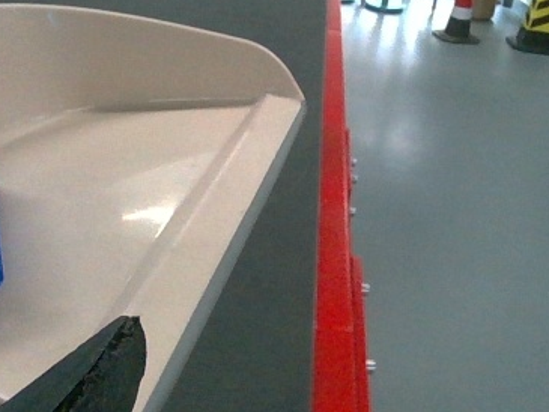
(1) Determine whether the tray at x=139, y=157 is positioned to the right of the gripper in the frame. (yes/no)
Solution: No.
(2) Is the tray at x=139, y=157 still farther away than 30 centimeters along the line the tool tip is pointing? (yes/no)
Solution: No.
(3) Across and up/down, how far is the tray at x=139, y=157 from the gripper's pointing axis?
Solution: Left 10.5 centimeters, down 6.7 centimeters.
